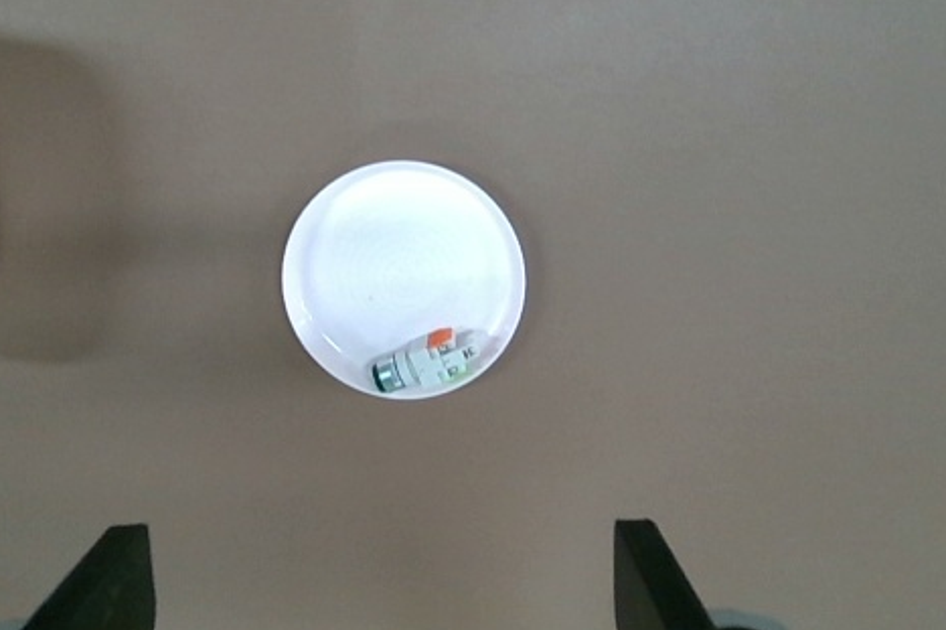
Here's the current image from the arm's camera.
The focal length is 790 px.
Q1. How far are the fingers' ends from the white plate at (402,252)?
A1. 441 mm

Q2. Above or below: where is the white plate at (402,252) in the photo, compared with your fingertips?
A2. above

